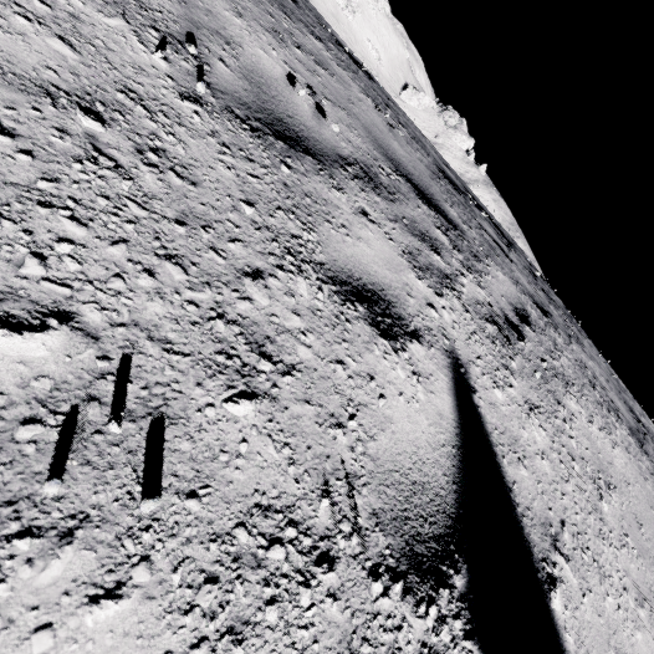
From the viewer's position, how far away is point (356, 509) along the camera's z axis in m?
1.33

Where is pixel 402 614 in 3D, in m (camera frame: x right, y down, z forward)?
(0.23, 0.88, 1.27)

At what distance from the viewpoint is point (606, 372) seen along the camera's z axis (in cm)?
699

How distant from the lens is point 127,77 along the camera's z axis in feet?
5.02

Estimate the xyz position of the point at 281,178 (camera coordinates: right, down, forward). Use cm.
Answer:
(-24, -76, 199)

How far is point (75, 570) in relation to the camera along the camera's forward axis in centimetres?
76

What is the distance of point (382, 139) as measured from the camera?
3.56 metres

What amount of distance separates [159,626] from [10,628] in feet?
0.88

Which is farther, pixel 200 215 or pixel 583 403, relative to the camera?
pixel 583 403

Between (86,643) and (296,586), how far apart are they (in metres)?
0.51

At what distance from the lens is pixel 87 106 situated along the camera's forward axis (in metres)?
1.32

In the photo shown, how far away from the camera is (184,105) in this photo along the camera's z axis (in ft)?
5.61

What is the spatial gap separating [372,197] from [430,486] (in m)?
1.84

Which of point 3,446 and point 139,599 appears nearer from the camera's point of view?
point 3,446

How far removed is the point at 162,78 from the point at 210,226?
2.66ft

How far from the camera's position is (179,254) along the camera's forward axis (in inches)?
51.2

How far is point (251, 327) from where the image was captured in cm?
138

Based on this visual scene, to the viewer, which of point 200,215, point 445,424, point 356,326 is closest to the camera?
point 200,215

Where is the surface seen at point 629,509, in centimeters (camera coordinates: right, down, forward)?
(232, 140, 328)

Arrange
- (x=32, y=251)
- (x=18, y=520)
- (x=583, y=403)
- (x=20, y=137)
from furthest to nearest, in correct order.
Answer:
1. (x=583, y=403)
2. (x=20, y=137)
3. (x=32, y=251)
4. (x=18, y=520)

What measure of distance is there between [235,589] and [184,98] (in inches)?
74.2

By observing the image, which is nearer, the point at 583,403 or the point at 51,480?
the point at 51,480

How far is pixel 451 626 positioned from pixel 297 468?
2.54 feet
